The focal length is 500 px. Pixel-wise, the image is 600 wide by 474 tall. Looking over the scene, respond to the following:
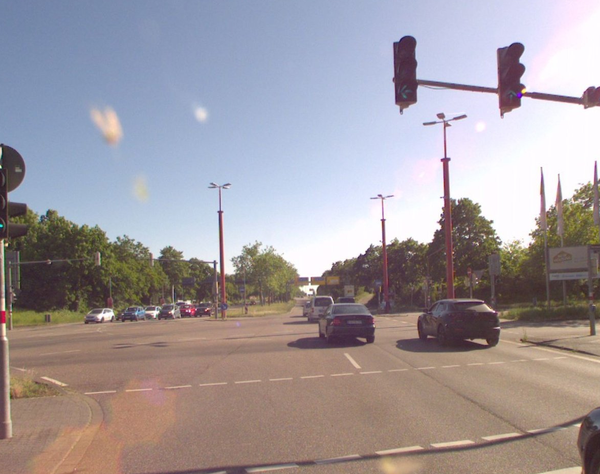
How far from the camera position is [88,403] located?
747 centimetres

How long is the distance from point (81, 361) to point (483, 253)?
57.6m

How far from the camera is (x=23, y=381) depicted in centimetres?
914

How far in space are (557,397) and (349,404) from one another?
10.7ft

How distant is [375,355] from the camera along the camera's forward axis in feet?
44.0

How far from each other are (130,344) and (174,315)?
105 ft

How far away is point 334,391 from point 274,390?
1055 millimetres

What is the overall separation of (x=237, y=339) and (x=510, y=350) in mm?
10091

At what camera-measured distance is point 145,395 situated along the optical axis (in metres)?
8.13

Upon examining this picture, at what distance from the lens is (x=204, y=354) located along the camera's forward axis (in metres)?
14.3

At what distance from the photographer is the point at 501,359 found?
12.3 metres

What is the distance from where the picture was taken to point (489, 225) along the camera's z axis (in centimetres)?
6563

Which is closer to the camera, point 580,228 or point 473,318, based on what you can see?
point 473,318

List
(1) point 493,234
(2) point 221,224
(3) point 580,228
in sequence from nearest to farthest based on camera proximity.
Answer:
1. (2) point 221,224
2. (3) point 580,228
3. (1) point 493,234

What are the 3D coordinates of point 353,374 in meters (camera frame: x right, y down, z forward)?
(1.10, 2.84, 10.13)

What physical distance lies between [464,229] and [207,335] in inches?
1937

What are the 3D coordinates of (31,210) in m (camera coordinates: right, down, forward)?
(-43.03, -3.96, 78.42)

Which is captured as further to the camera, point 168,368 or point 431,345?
point 431,345

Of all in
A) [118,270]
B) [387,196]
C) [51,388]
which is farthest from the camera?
[118,270]

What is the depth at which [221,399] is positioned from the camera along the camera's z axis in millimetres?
7740

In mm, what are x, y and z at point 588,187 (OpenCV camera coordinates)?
(21270, -3412, 38552)

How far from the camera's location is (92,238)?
65488 mm

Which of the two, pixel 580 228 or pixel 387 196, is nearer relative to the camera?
pixel 387 196
